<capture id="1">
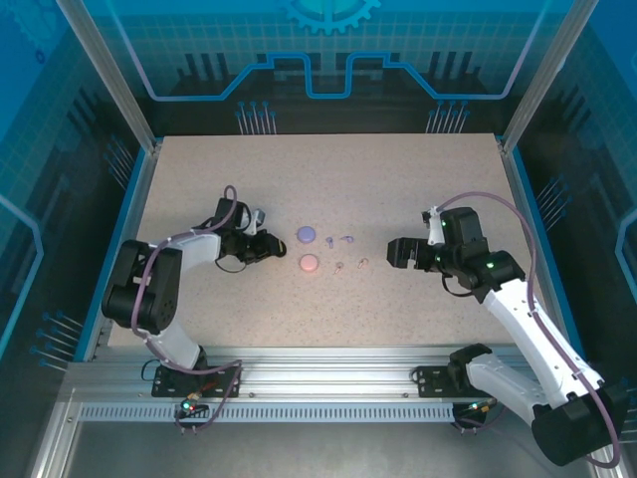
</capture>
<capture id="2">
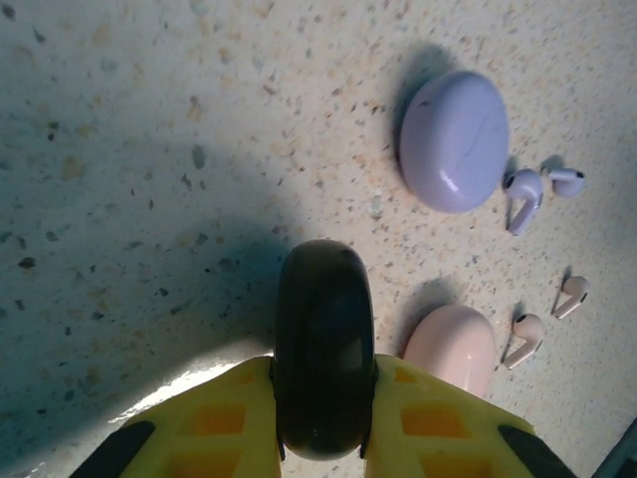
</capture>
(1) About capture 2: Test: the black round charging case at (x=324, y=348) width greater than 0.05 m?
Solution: nope
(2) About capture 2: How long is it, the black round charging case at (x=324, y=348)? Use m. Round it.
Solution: 0.04 m
